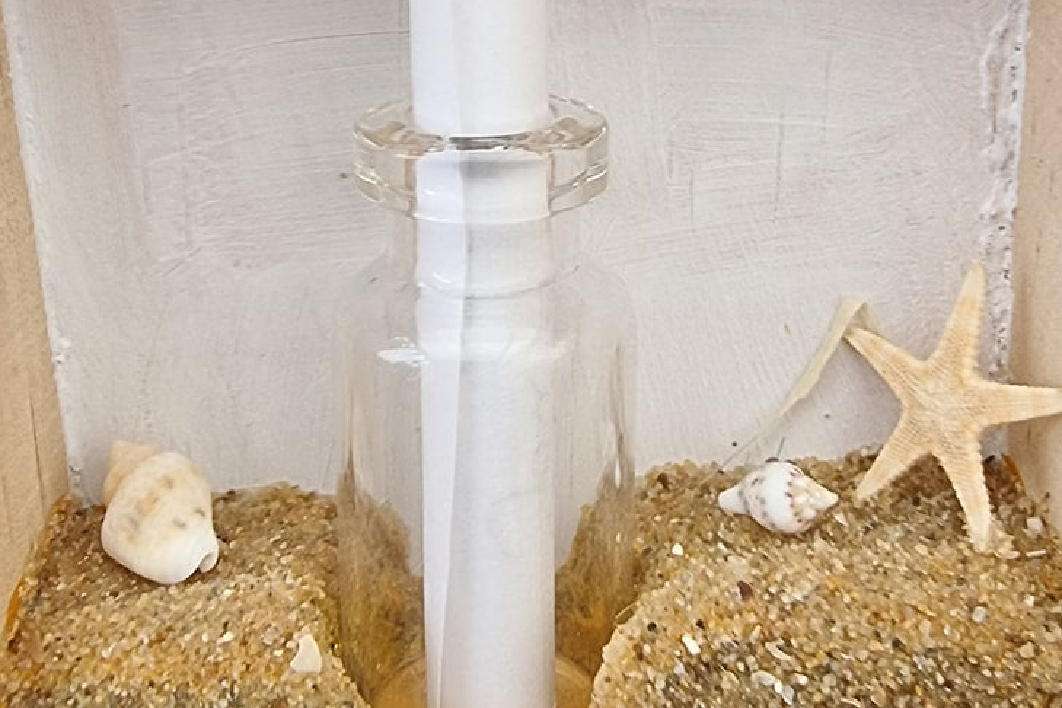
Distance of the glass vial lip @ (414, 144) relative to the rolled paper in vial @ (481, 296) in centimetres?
1.0 cm
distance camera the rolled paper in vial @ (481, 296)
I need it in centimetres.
15.0 cm
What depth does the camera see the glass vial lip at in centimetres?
15.0 cm
